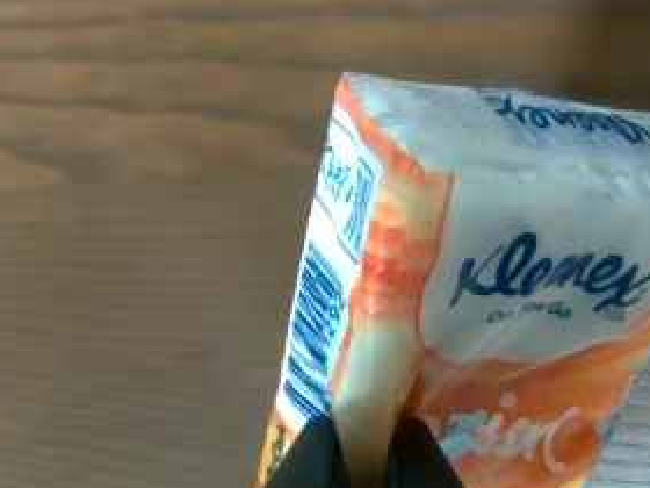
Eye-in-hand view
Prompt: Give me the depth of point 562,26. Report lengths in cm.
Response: The depth is 15.6cm.

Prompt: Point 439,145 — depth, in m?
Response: Estimated at 0.078m.

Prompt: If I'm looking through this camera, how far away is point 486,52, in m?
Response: That's 0.165m.

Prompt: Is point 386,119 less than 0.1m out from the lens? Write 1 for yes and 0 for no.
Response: 1

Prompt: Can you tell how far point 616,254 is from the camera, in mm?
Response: It's roughly 86mm from the lens.

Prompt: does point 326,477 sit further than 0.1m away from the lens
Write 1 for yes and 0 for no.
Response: 0

